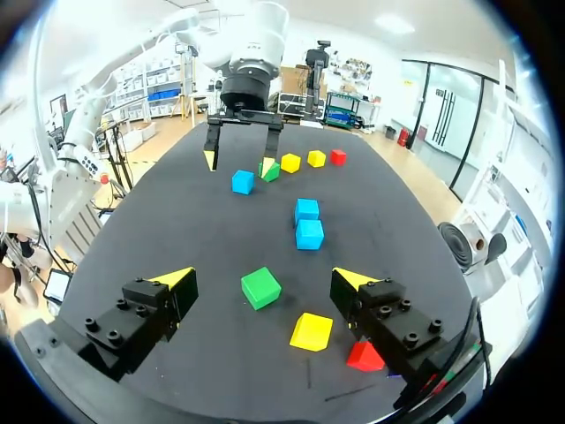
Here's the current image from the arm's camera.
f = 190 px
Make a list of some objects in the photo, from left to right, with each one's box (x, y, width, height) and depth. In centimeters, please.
1. blue cube: [232, 170, 22, 25]; 31.5 cm
2. green cube: [241, 267, 41, 43]; 16.9 cm
3. green cube: [259, 163, 21, 19]; 36.7 cm
4. yellow cube: [281, 154, 20, 19]; 39.1 cm
5. cardboard box: [281, 65, 47, 35]; 322.0 cm
6. yellow cube: [290, 313, 43, 39]; 13.4 cm
7. blue cube: [295, 199, 25, 25]; 26.9 cm
8. blue cube: [296, 219, 28, 31]; 23.2 cm
9. yellow cube: [307, 150, 19, 18]; 42.2 cm
10. red cube: [330, 149, 17, 17]; 44.4 cm
11. black trash bin: [386, 126, 10, 14]; 373.3 cm
12. red fire extinguisher: [397, 128, 13, 19]; 344.8 cm

